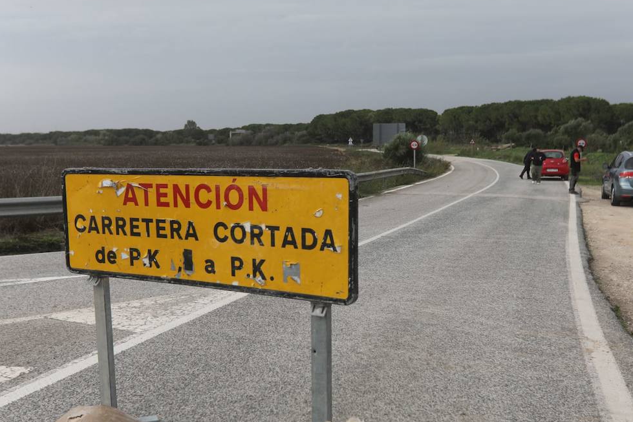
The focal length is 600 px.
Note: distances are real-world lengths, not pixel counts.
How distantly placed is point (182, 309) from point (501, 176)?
28618mm

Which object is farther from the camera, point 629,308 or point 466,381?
point 629,308

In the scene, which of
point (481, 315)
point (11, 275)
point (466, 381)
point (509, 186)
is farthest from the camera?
point (509, 186)

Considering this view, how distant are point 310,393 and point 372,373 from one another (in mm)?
564

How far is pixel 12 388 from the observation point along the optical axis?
12.5 feet

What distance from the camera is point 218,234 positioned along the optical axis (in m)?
3.03

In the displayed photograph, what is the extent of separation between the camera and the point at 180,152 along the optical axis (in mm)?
62988

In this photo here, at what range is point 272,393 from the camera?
12.3 ft

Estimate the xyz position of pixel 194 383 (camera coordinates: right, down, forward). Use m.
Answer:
(-0.81, 1.14, 3.89)

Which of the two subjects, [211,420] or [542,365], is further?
[542,365]

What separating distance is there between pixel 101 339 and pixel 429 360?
2.34 metres

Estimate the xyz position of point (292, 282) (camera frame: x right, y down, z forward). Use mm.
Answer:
(-113, 338, 2792)

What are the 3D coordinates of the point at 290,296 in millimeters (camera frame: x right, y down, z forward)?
(-123, 406, 2823)

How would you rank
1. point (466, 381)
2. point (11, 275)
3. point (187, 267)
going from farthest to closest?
point (11, 275)
point (466, 381)
point (187, 267)

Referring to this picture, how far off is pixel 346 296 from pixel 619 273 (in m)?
6.57

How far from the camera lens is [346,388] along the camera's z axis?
3876 mm

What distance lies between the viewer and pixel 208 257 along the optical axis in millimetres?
3058

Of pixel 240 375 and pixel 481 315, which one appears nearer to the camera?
pixel 240 375

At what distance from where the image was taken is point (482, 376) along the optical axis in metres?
4.09

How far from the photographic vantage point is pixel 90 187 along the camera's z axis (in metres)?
3.35

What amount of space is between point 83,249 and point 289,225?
4.47ft

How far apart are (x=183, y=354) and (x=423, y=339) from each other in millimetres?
1942

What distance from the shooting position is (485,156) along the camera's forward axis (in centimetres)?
6238
